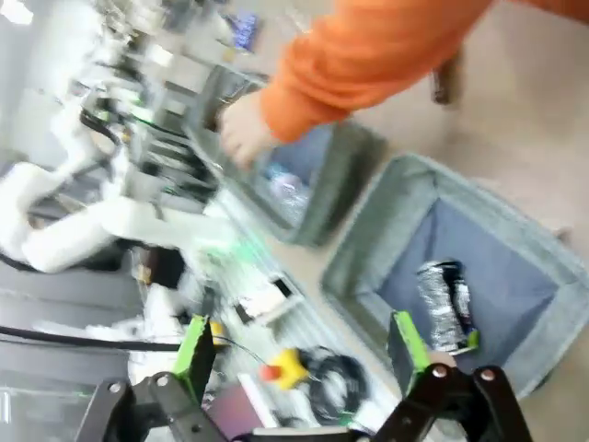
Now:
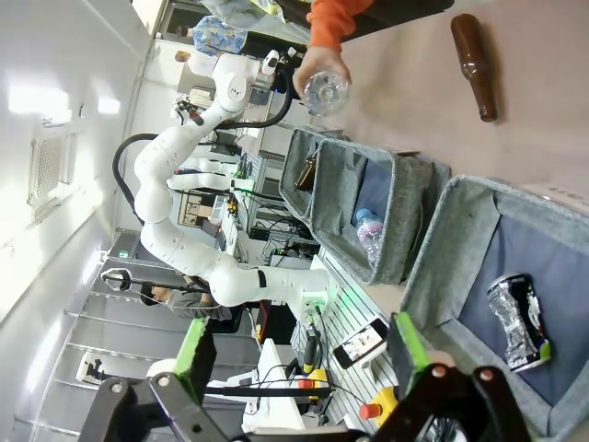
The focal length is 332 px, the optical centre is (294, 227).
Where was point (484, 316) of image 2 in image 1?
[407, 294]
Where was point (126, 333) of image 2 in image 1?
[10, 267]
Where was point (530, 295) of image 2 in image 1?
[461, 282]
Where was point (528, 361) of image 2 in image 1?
[457, 348]
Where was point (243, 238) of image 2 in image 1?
[132, 170]
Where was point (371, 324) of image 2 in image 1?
[274, 282]
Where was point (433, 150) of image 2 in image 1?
[372, 117]
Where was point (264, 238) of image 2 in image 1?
[154, 173]
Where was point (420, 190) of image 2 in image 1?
[354, 155]
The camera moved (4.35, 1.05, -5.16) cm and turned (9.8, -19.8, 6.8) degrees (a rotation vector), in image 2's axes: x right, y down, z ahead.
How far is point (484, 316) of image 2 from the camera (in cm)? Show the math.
Match in image 1: (407, 294)
Lens distortion: too large to triangulate
Depth by eye ≈ 37.8 cm
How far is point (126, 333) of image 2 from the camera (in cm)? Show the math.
Match in image 1: (10, 267)
Lens distortion: too large to triangulate
Depth by eye ≈ 357.9 cm
